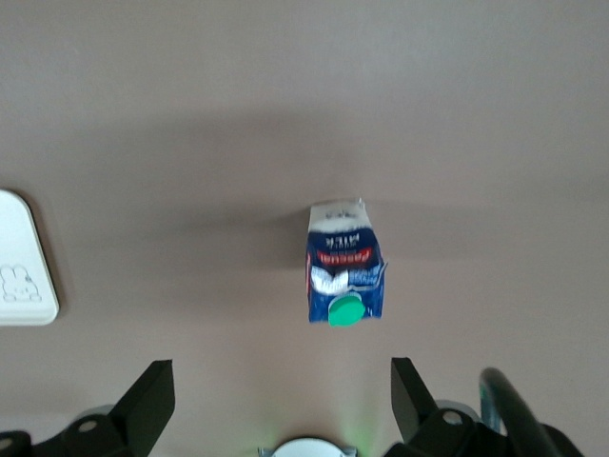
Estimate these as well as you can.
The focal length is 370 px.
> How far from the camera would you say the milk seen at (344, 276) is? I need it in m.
Around 0.323 m.
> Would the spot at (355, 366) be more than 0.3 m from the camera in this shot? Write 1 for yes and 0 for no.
1
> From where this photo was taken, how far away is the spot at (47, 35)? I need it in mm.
Close to 436 mm.
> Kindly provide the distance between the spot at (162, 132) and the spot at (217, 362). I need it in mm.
Straight line: 378 mm.
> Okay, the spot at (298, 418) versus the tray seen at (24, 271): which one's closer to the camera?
The tray seen at (24, 271), it seems.
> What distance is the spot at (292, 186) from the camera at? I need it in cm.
50.1 cm or so.
